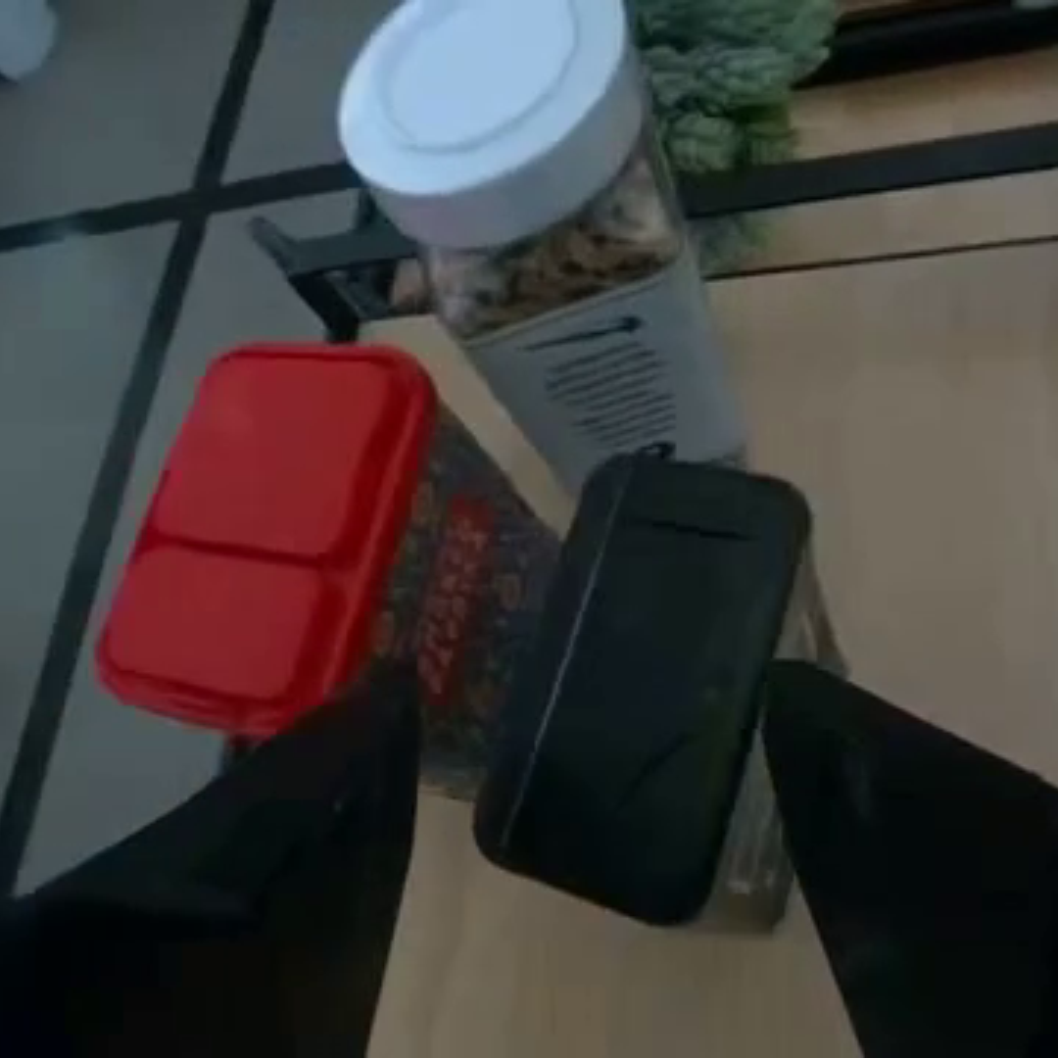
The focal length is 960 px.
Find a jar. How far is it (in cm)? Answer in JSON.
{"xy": [501, 148], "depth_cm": 12.6}
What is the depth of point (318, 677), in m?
0.133
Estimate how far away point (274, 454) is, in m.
0.147
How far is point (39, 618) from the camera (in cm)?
160.2
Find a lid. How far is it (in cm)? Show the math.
Pixel: (495, 86)
Opposite edges: (339, 123), (639, 123)
Size in the image = 639 - 339 = 300 px
Real size ~ 4.3 cm
Distance from the camera = focal length * real size / size in the image = 960 * 4.3 / 300 = 13.8 cm
